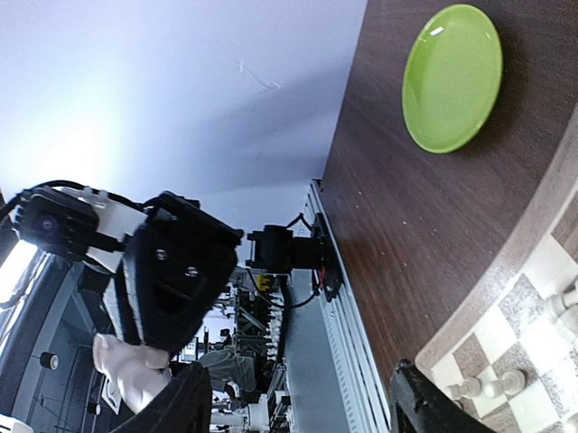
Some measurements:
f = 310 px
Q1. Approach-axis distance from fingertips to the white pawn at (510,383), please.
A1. 1.8 cm

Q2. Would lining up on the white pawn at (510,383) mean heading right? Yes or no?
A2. Yes

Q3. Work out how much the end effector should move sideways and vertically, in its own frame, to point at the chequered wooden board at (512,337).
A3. Right: 13.8 cm / down: 4.5 cm

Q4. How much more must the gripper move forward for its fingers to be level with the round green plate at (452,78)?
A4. 21.7 cm

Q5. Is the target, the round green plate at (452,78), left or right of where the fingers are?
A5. Right

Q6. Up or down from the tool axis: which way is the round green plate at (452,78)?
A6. Up

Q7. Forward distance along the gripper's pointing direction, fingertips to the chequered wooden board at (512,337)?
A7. 4.4 cm

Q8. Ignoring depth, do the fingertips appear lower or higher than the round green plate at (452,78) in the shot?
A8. Lower

